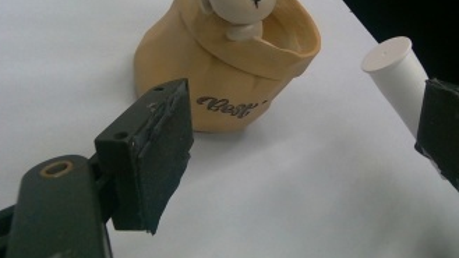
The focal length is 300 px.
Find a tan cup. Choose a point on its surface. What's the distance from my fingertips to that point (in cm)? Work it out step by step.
Where the fingertips would meet: at (300, 112), depth ≈ 11.4 cm
Tan cup: at (239, 73), depth ≈ 14.4 cm
Ahead = object depth - fingertip depth = 14.4 - 11.4 = 3.0 cm
Right of the fingertips ≈ -2.6 cm
Down from the fingertips ≈ -1.6 cm
Straight-line distance = √(ahead² + right² + down²) = √(3.0² + (-2.6)² + (-1.6)²) = 4.3 cm
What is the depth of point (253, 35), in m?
0.131
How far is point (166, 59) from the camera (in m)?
0.148
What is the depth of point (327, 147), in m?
0.249
